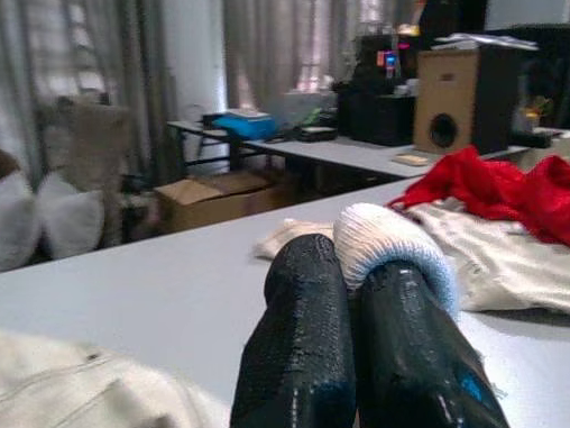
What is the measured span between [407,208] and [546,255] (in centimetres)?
24.8

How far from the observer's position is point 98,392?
328mm

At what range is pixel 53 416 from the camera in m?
0.32

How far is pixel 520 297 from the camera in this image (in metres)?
0.53

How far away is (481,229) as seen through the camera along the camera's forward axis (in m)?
0.65

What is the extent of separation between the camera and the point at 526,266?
1.870 ft

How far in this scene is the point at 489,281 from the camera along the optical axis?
22.09 inches

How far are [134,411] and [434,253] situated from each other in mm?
290

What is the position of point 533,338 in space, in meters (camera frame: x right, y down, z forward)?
(0.283, 0.142, 0.504)

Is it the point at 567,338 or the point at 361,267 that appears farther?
the point at 567,338

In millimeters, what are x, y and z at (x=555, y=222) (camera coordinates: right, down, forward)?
(360, 12, 589)

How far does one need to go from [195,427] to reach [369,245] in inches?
11.33

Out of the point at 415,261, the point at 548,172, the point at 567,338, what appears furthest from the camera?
the point at 548,172

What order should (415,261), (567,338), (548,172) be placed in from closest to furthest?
1. (415,261)
2. (567,338)
3. (548,172)

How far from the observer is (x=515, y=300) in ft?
1.75

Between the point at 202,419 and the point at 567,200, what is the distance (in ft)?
1.77

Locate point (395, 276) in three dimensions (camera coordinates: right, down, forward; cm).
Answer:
(1.9, 1.1, 7.6)

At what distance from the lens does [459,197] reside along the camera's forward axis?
28.46 inches

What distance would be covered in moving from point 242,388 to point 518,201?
687 mm

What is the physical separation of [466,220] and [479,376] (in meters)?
0.66

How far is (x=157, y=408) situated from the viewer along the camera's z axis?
31.5 centimetres

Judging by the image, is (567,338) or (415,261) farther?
(567,338)
